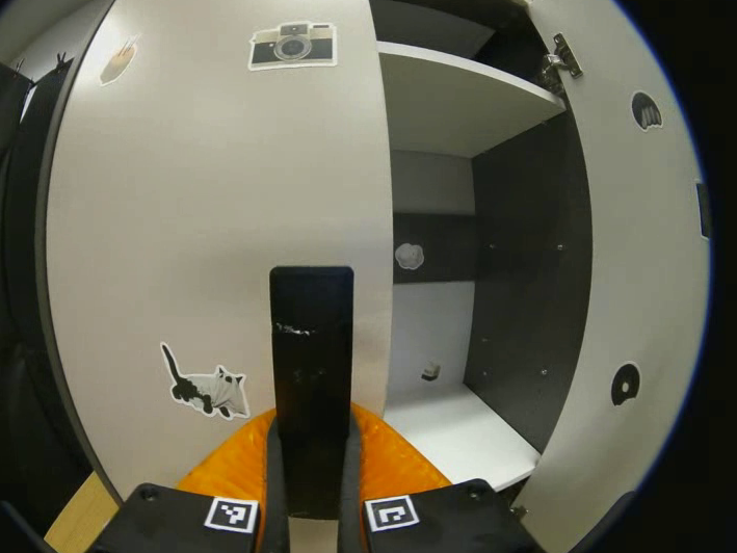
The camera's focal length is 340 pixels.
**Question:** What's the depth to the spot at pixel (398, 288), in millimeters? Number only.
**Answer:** 435

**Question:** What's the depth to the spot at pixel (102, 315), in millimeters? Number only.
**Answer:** 173

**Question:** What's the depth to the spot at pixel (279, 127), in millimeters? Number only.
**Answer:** 177

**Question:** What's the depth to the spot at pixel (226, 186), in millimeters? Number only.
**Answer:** 177

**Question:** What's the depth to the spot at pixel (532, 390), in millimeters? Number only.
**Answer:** 307

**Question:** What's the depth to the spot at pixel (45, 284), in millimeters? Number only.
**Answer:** 156

